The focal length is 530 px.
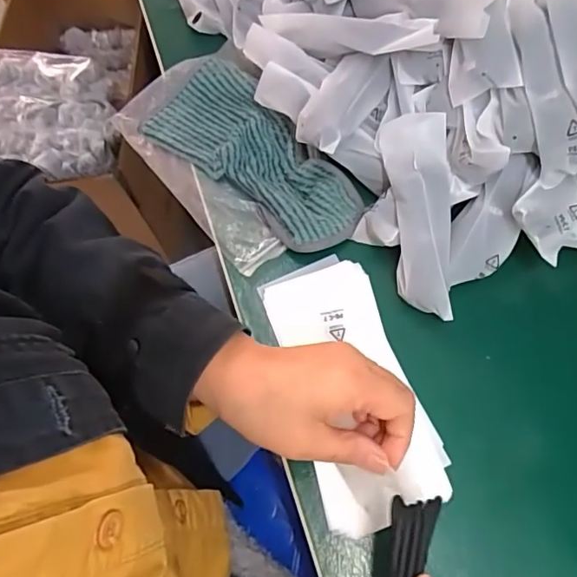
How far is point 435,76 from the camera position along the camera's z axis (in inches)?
15.47

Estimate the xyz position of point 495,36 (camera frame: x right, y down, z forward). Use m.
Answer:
(0.147, -0.180, 0.347)

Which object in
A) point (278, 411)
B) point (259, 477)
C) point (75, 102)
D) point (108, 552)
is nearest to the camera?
point (108, 552)

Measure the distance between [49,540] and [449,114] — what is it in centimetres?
35.4

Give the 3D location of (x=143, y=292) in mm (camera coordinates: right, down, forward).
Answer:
(-84, 1, 328)

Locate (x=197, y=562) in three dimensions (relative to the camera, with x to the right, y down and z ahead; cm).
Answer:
(-5.5, 17.4, 36.0)

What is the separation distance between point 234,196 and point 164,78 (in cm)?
14.4

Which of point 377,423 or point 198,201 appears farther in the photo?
point 198,201

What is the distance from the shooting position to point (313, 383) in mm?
294

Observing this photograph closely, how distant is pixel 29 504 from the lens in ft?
0.650

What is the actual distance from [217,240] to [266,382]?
0.159 m

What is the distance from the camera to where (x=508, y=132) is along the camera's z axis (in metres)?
0.354

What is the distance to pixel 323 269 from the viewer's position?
0.404 metres

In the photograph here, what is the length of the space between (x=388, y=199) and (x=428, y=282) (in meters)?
0.075

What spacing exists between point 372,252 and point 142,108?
0.250m

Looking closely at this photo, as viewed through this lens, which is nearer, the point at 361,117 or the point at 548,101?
the point at 548,101

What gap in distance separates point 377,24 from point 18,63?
0.721 metres

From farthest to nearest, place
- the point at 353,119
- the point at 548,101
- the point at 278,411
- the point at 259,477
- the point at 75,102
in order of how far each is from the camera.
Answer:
the point at 75,102
the point at 259,477
the point at 353,119
the point at 548,101
the point at 278,411

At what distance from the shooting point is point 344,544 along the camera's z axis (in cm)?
33.7

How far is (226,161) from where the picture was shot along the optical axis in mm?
439

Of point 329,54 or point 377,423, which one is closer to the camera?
point 377,423

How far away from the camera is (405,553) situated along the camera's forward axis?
0.276 m

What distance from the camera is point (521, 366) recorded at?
41.3cm
